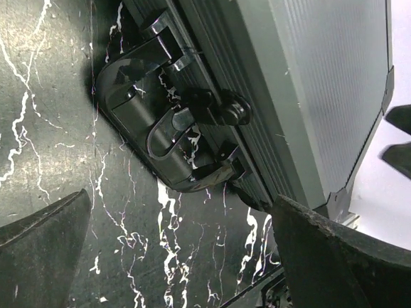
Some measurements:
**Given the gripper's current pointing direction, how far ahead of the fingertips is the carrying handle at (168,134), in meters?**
0.085 meters

